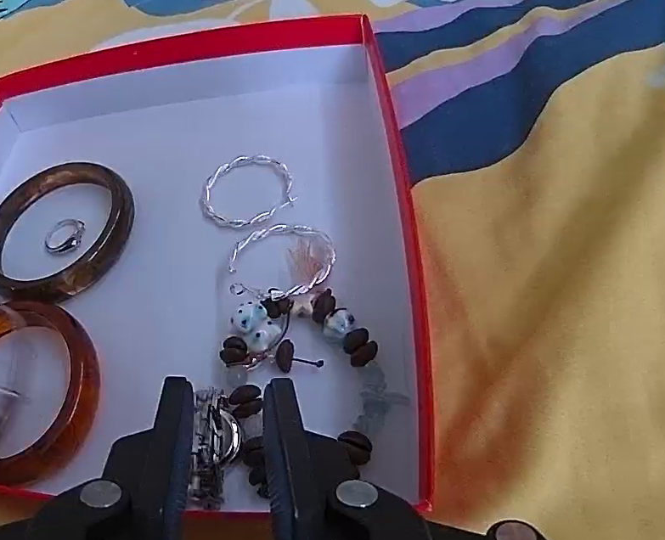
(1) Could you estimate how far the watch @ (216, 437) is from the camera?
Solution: Approximately 15.6 centimetres.
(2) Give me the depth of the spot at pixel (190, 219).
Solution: About 21.0 centimetres.
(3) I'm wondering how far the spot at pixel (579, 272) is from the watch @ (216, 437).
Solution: About 12.9 centimetres apart.
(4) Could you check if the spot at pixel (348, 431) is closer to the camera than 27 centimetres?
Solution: yes
